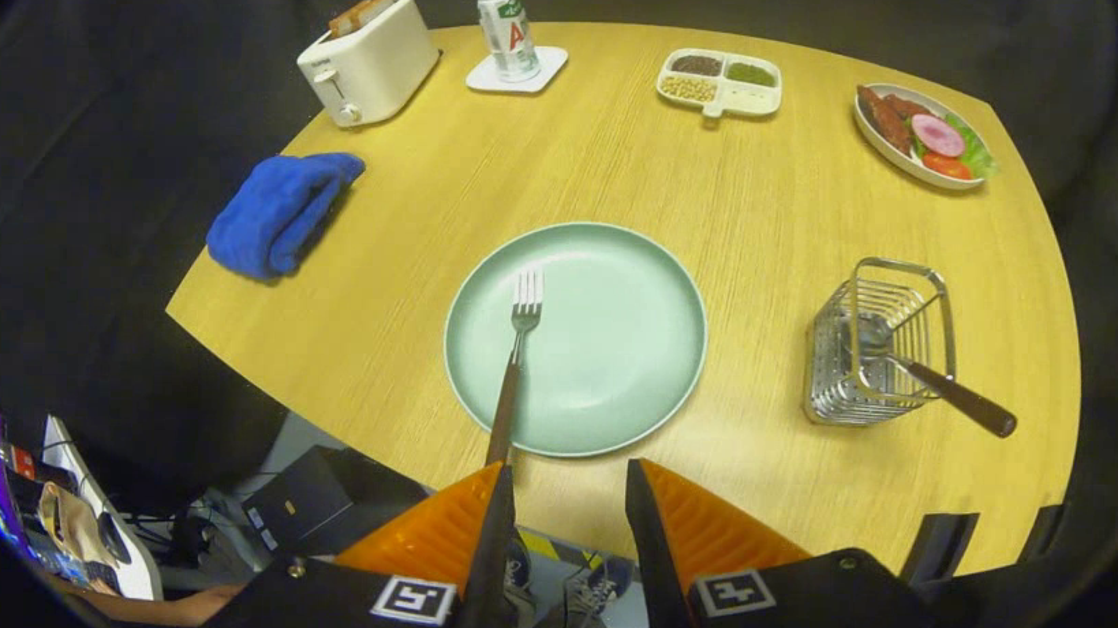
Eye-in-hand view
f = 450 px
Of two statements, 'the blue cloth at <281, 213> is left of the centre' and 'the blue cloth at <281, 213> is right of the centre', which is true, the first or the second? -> the first
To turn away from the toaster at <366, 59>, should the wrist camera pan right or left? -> right
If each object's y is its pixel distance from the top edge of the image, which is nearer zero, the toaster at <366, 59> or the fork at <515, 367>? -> the toaster
